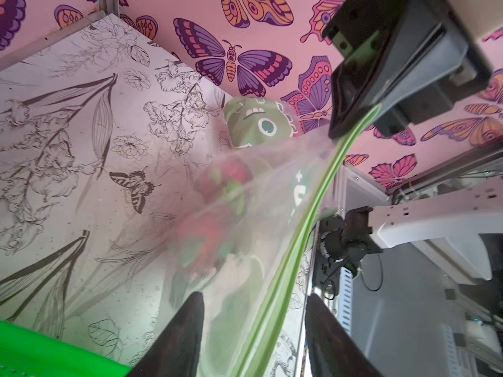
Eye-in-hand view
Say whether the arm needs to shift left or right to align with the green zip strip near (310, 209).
right
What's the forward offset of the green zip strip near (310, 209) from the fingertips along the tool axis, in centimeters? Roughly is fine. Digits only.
3
